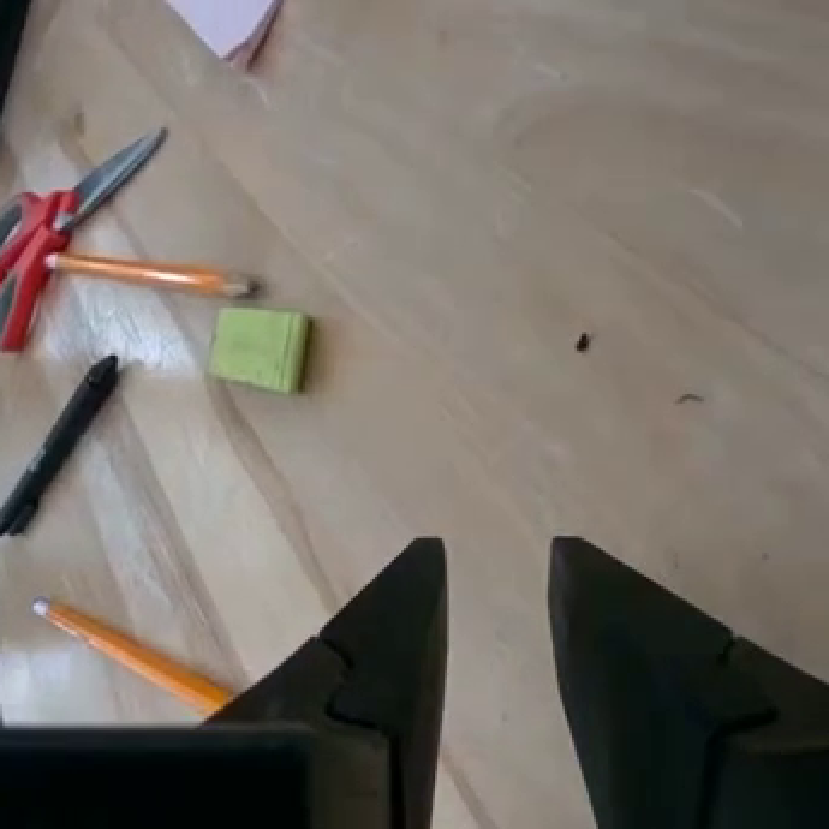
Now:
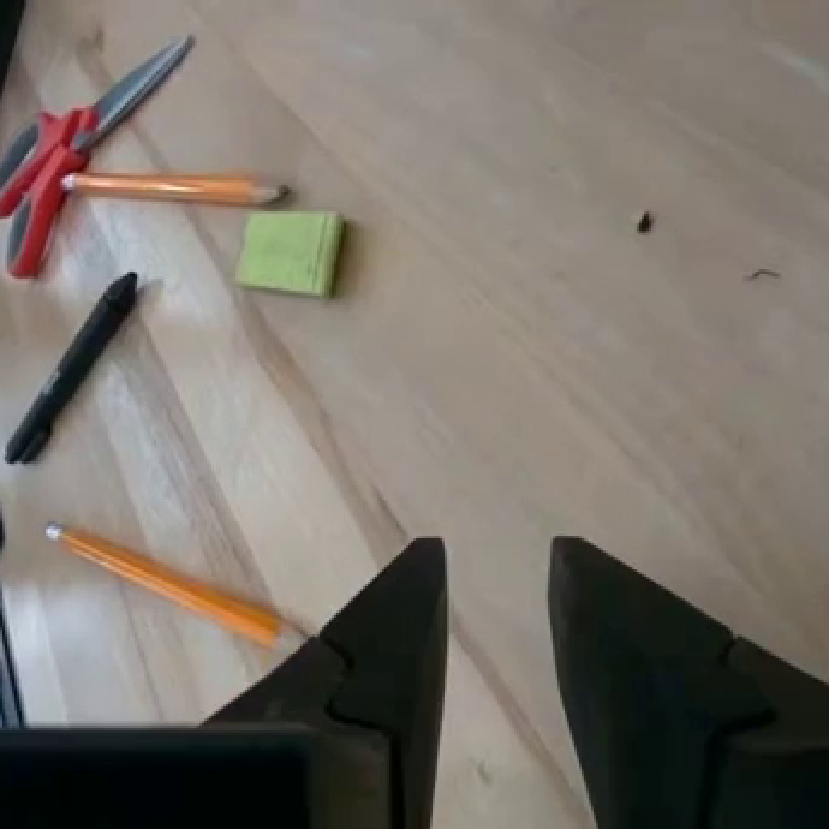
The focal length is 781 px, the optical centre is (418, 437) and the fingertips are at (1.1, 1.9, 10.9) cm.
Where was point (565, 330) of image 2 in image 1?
[513, 439]
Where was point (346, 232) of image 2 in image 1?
[312, 332]
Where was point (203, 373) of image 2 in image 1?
[181, 458]
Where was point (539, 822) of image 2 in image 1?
out of view
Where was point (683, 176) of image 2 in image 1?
[618, 300]
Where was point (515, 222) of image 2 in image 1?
[466, 332]
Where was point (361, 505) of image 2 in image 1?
[330, 594]
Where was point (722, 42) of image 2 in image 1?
[649, 178]
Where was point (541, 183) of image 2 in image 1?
[490, 297]
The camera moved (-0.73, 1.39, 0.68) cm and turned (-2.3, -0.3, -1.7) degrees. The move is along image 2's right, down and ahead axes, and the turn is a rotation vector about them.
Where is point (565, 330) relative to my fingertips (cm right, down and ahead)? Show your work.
Match in image 1: (513, 439)
Lens distortion: small
Corrected for the turn = (513, 439) rotated by (2.3, 0.3, 1.7) degrees = (518, 411)
Parallax in y = 411 − 330 = 81 px
Pixels from centre = 411 − 437 = -26 px
Depth = (focal length × move down − pixels from centre × move ahead) ÷ parallax = (781 × 1.39 − (-26) × 0.68) ÷ 81 = (1085.59 − (-17.68)) ÷ 81 = 1103.27 ÷ 81 = 13.6 cm
Right of the camera = (x − centre x) × depth ÷ focal length = (565 − 418) × 13.6 ÷ 781 = 2.6 cm
Down from the camera = (y − centre y) × depth ÷ focal length = (330 − 437) × 13.6 ÷ 781 = -1.9 cm
From the fingertips = (right, down, depth) − fingertips = (2.6, -1.9, 13.6) − (1.1, 1.9, 10.9) = (1.5, -3.8, 2.7) cm
Between the fingers? no
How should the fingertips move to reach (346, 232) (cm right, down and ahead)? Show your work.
Match in image 1: (312, 332)
Lens distortion: small
Corrected for the turn = (312, 332) rotated by (2.3, 0.3, 1.7) degrees = (319, 297)
Parallax in y = 297 − 232 = 65 px
Pixels from centre = 297 − 437 = -140 px
Depth = (focal length × move down − pixels from centre × move ahead) ÷ parallax = (781 × 1.39 − (-140) × 0.68) ÷ 65 = (1085.59 − (-95.2)) ÷ 65 = 1180.79 ÷ 65 = 18.2 cm
Right of the camera = (x − centre x) × depth ÷ focal length = (346 − 418) × 18.2 ÷ 781 = -1.7 cm
Down from the camera = (y − centre y) × depth ÷ focal length = (232 − 437) × 18.2 ÷ 781 = -4.8 cm
From the fingertips = (right, down, depth) − fingertips = (-1.7, -4.8, 18.2) − (1.1, 1.9, 10.9) = (-2.8, -6.7, 7.3) cm
Between the fingers? no
